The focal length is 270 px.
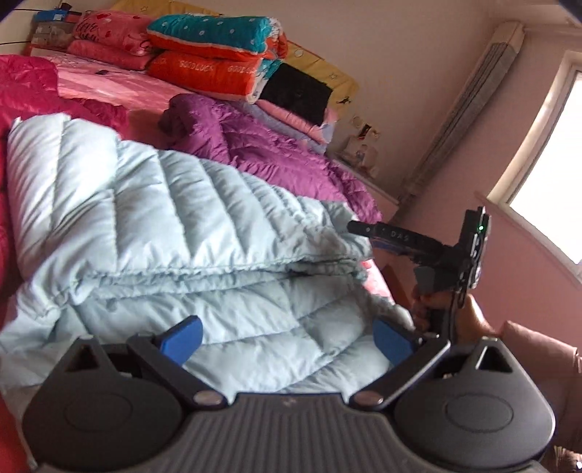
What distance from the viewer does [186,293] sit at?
171mm

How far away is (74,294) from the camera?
0.10m

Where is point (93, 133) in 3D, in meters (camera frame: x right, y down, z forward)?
(-0.150, -0.094, 0.153)

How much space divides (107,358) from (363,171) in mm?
1841

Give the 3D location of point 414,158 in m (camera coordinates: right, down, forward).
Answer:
(0.955, -0.738, 1.810)

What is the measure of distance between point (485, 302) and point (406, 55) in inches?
65.96

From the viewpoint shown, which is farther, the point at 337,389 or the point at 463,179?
the point at 463,179

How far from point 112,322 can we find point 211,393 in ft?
0.32

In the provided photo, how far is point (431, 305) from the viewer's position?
0.29 meters

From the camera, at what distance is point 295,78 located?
4.059 ft

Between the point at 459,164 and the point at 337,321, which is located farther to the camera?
the point at 459,164

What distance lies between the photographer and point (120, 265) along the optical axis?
5.01 inches

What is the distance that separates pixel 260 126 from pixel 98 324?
0.55 meters

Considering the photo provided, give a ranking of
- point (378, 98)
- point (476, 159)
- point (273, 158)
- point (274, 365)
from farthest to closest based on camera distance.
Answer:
1. point (378, 98)
2. point (476, 159)
3. point (273, 158)
4. point (274, 365)

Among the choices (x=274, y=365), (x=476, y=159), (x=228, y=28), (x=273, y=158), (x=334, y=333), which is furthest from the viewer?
(x=476, y=159)

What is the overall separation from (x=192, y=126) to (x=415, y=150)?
6.215 feet

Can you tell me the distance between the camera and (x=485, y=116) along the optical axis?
1.27 m

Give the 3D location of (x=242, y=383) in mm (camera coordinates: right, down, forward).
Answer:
(-27, 74, 144)

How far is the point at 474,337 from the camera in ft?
0.82

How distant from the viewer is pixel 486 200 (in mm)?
1158

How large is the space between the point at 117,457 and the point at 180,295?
138 millimetres

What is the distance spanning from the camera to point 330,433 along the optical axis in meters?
0.05

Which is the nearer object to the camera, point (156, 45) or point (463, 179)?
point (156, 45)
